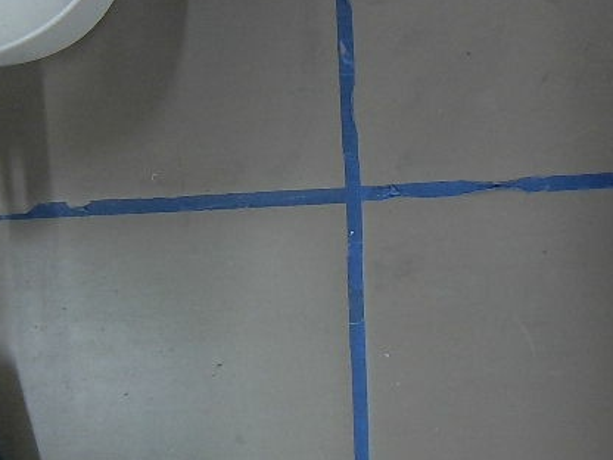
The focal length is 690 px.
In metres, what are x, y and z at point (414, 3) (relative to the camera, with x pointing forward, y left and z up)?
(0.442, -0.068, 0.142)

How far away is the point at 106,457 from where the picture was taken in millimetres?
464

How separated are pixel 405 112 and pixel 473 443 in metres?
0.222

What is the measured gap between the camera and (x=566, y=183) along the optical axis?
44.0 centimetres

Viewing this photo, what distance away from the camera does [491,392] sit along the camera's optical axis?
1.467 ft

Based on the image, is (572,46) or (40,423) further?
(40,423)

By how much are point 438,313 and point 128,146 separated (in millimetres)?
231

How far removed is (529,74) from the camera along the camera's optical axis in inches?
17.28

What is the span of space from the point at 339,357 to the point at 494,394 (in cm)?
10.5

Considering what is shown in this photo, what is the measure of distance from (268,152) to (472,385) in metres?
0.204

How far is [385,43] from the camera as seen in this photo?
44.4 centimetres

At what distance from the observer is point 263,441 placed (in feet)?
1.500

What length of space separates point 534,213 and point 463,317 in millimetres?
81

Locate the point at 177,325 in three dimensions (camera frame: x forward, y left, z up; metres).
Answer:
(0.458, 0.087, -0.064)

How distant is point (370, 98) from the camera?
17.54 inches

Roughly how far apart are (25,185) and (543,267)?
1.133 feet

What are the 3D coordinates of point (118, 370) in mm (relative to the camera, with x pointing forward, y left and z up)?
(462, 128, -96)

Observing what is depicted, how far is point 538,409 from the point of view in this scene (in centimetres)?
44.6

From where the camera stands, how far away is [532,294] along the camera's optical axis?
0.443 metres
